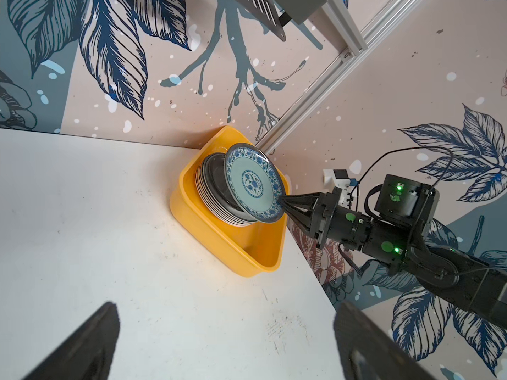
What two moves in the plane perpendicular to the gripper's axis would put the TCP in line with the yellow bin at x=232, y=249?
The sideways and vertical offset from the gripper's axis to the yellow bin at x=232, y=249 is 17 mm right and 208 mm down.
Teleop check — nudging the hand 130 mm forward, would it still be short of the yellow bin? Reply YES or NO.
YES
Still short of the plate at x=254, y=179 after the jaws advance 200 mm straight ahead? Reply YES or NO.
YES
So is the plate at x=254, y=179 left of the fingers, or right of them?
Relative to my fingers, the plate at x=254, y=179 is on my right.
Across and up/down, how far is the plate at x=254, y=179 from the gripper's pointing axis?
The in-plane displacement from the gripper axis to the plate at x=254, y=179 amounts to 61 mm right and 127 mm down.
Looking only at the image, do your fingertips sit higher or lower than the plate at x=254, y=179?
The fingertips are lower in the image.
